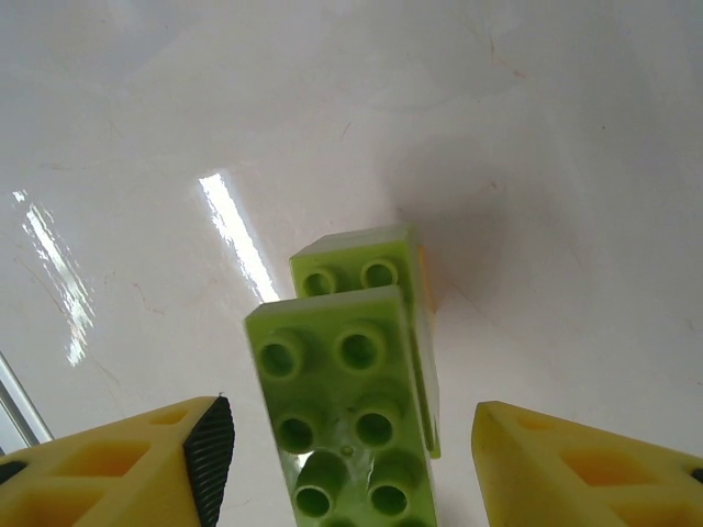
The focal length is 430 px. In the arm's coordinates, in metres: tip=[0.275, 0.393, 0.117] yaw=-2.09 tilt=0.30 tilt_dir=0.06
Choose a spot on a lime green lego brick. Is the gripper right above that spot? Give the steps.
Lime green lego brick: at (333, 361)
Going straight down, the gripper lands at: (355, 417)
Offset right in the picture: about -0.004 m
Offset up in the picture: about 0.014 m
Picture right, in the arm's axes = (cos(yaw), sin(yaw)) = (cos(-2.09), sin(-2.09)) = (-0.496, -0.868)
Picture up, in the arm's axes = (-sin(yaw), cos(yaw)) = (0.868, -0.496)
Move = offset right * picture right + offset up * picture up = -0.004 * (-0.496, -0.868) + 0.014 * (0.868, -0.496) = (0.014, -0.003) m
Target = tip + move = (0.275, 0.393) + (0.014, -0.003) = (0.289, 0.390) m
Distance to move = sqrt(0.014^2 + (-0.003)^2) = 0.014 m
Lined up (within 0.02 m)? 0.014 < 0.02, so yes
